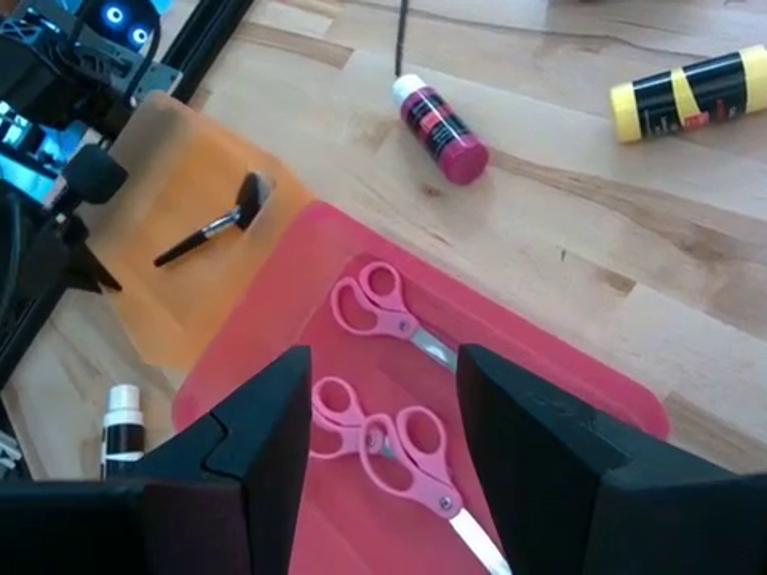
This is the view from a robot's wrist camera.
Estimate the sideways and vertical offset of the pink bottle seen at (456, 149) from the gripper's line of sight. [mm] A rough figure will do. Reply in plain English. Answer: Just 62 mm to the right and 18 mm up.
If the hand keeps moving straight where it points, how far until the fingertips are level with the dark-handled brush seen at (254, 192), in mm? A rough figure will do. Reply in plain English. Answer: Around 385 mm to go.
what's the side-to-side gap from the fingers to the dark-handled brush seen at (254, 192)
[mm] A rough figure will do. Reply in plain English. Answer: Maybe 96 mm to the left.
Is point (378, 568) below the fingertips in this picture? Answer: Yes.
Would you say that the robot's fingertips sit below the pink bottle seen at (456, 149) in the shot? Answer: Yes.
